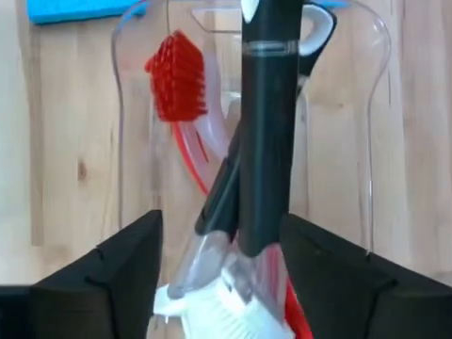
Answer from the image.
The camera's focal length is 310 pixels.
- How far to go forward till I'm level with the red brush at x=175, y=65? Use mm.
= 140
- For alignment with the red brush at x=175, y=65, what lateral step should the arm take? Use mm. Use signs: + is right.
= -24
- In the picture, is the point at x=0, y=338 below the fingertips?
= yes
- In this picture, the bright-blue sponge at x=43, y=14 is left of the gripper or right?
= left
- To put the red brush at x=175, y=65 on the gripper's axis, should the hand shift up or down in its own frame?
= up
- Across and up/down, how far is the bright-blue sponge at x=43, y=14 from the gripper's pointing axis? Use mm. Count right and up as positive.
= -154, 98
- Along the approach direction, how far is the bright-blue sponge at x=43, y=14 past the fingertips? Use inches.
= 8.8
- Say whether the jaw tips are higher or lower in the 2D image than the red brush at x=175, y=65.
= lower
